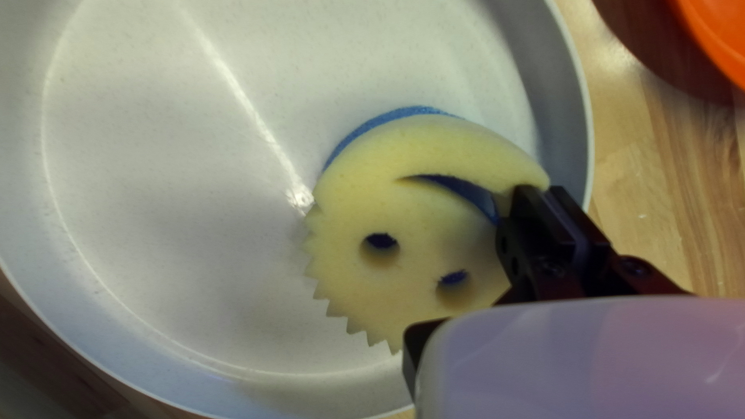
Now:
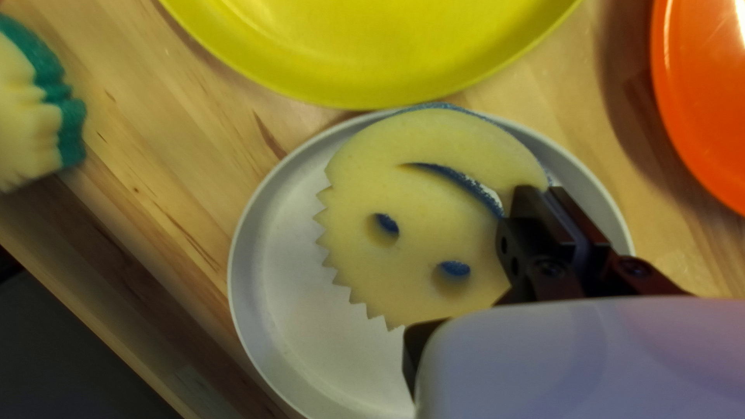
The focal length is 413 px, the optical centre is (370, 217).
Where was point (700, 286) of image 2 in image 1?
[651, 196]
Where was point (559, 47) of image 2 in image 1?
out of view
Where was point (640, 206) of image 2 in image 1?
[597, 79]
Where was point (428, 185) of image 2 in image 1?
moved
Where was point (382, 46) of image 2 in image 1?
out of view
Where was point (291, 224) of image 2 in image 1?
[88, 76]
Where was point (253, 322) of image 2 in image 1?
[31, 241]
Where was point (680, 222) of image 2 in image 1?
[640, 105]
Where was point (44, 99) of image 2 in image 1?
out of view
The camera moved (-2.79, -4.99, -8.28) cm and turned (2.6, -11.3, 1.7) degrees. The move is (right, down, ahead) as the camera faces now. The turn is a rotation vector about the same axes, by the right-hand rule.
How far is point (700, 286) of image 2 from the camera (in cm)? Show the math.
In image 1: (651, 196)
Lens distortion: small
Corrected for the turn = (651, 196) rotated by (-2.6, 11.3, -1.7) degrees = (789, 202)
Shift in x = 789 − 700 = 89 px
Pixels from centre = 789 − 370 = 419 px
Depth = (focal length × move right − pixels from centre × move ahead) ÷ shift = (413 × (-2.79) − 419 × (-8.28)) ÷ 89 = (-1152.27 − (-3469.32)) ÷ 89 = 2317.05 ÷ 89 = 26.0 cm
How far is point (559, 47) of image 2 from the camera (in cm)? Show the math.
In image 1: out of view, so can't triangulate
Depth ≈ 21.5 cm
